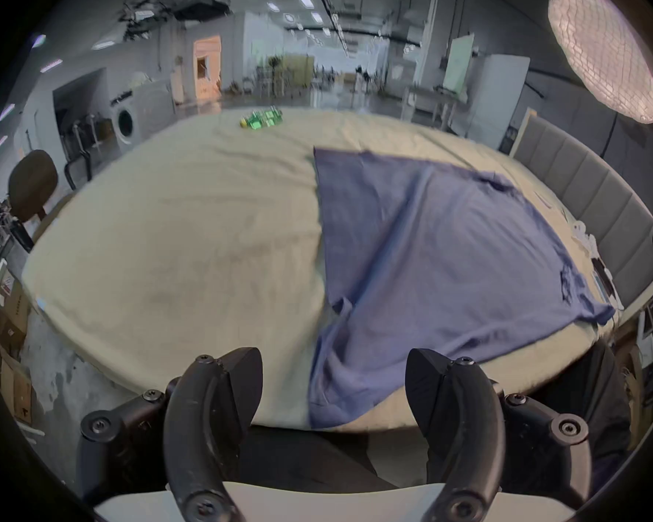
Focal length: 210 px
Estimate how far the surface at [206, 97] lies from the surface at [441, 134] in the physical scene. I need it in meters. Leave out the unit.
7.283
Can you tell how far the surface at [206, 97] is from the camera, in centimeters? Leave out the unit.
452.8
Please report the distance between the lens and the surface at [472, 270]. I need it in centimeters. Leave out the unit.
23.7
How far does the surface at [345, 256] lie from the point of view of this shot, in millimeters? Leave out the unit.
237
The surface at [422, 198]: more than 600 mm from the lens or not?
no
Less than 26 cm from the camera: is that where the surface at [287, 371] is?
yes
